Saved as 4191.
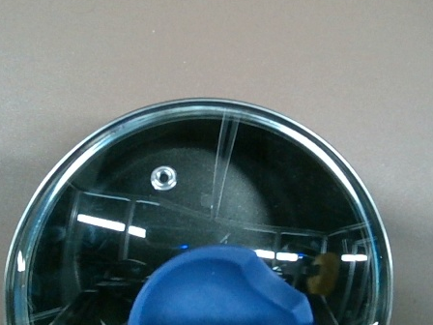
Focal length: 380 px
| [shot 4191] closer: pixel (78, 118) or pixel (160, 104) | Pixel (160, 104) |
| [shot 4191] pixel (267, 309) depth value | 121 mm |
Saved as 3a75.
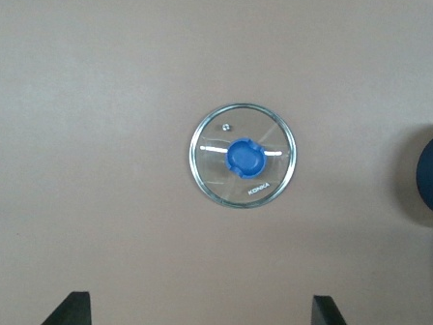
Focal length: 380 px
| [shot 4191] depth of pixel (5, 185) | 233 mm |
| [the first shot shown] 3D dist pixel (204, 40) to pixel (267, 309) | 188 mm |
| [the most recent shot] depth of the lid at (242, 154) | 550 mm |
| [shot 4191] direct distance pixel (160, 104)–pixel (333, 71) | 149 mm |
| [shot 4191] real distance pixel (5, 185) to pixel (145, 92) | 104 mm |
